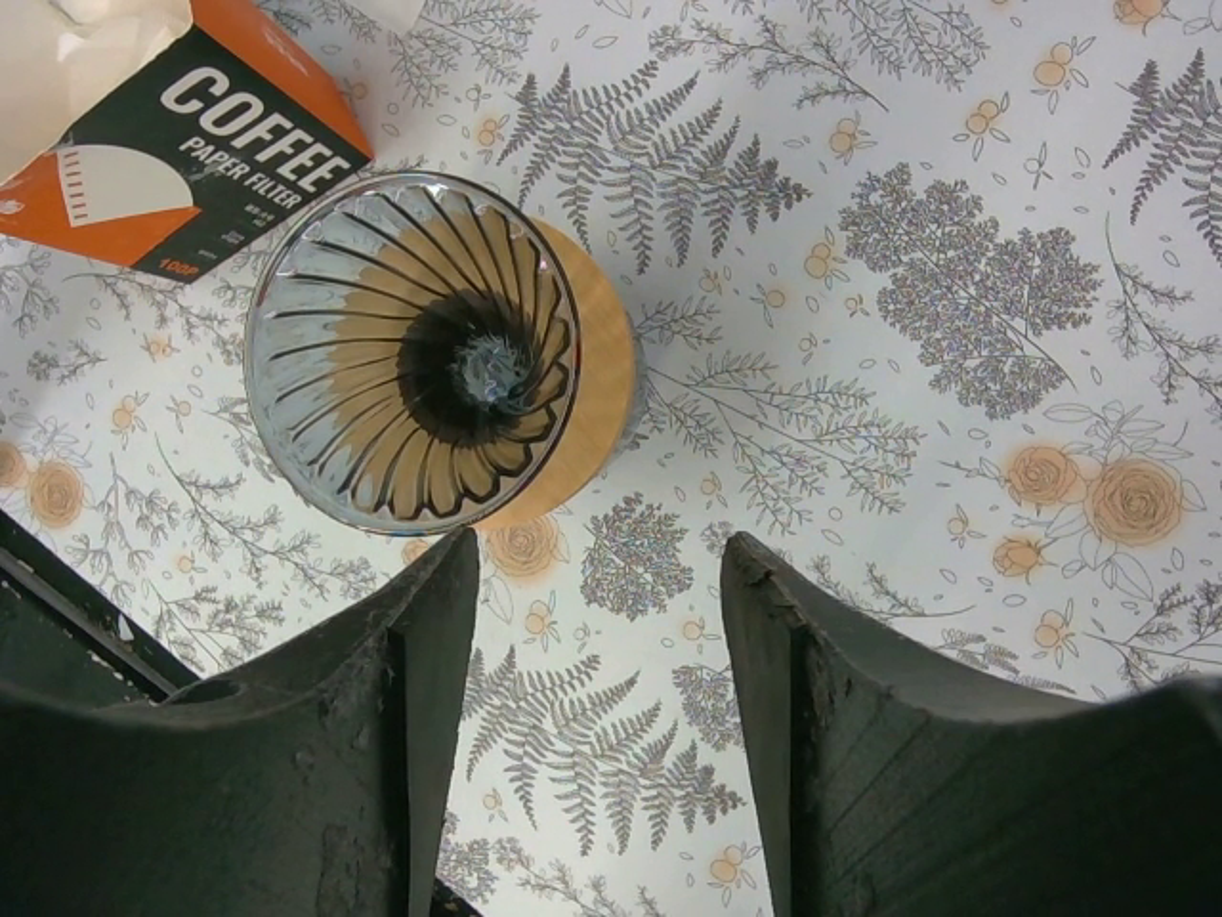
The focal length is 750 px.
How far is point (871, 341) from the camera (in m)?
0.355
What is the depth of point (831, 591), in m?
0.361
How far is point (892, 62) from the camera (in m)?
0.350
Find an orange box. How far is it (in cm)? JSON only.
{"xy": [231, 128], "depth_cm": 32.5}
